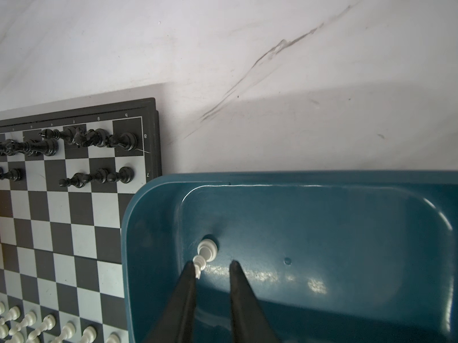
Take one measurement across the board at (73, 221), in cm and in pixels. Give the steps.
True size ≈ 23.8 cm
Edge pixels: (60, 111), (87, 326)
Apparent size = √((87 − 60)² + (326 − 111)²) = 217 px
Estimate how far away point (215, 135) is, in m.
0.18
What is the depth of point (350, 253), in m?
0.15
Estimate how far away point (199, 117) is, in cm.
18.9
